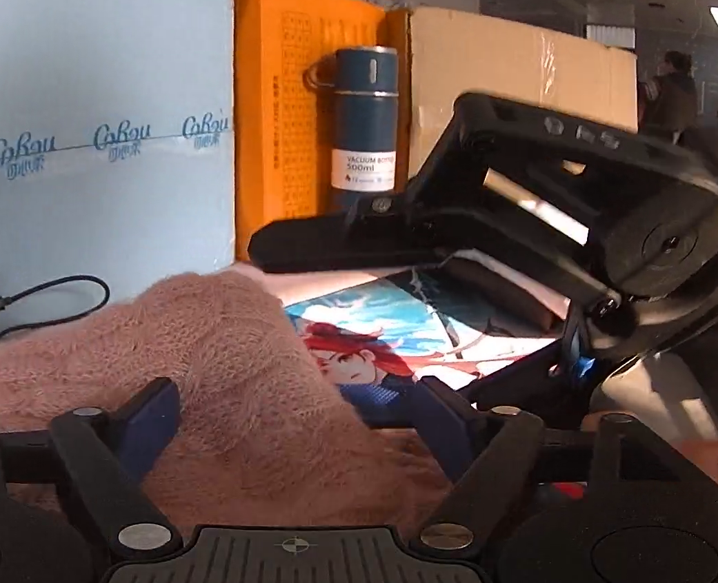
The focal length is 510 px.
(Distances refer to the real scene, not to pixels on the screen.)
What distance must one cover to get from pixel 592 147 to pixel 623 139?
0.01 metres

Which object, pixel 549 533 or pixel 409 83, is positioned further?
pixel 409 83

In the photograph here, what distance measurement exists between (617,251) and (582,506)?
0.08 meters

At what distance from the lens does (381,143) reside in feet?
1.58

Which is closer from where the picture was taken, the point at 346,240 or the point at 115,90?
the point at 346,240

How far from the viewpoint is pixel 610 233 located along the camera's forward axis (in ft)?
0.40

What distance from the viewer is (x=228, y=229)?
18.98 inches

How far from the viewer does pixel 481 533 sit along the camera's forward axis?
6.6 cm

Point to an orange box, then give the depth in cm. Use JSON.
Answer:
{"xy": [290, 111], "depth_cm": 46.9}

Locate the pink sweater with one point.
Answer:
(186,373)

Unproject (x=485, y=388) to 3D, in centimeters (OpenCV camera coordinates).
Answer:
(4.8, 3.7, 19.0)

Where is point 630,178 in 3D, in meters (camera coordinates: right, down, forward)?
(0.069, -0.027, 0.114)

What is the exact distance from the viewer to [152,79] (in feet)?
1.21

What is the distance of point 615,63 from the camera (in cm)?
63.6

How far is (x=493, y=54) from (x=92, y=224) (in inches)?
18.65

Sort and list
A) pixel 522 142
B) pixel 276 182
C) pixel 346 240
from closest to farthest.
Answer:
1. pixel 522 142
2. pixel 346 240
3. pixel 276 182

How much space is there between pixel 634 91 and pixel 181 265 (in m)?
0.69

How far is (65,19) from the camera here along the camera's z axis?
0.955 ft

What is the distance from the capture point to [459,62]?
535mm
